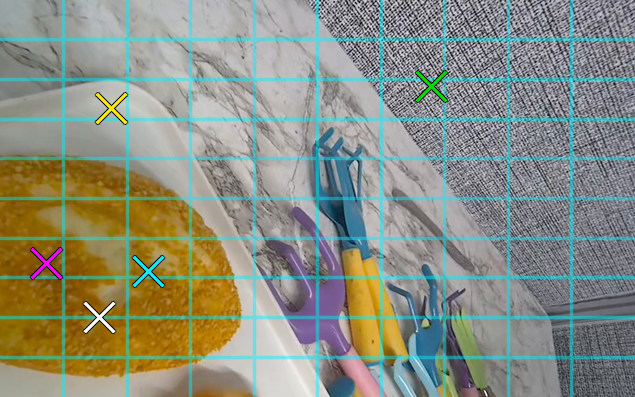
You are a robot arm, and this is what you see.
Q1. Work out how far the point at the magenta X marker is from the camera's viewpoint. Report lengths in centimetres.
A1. 12.6 cm

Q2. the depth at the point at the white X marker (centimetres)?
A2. 13.7 cm

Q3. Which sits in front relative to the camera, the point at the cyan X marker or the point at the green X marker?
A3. the point at the cyan X marker

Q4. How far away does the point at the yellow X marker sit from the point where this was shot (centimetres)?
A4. 21.9 cm

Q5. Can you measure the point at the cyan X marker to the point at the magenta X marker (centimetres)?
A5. 4.0 cm

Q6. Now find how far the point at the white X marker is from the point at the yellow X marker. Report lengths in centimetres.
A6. 13.3 cm

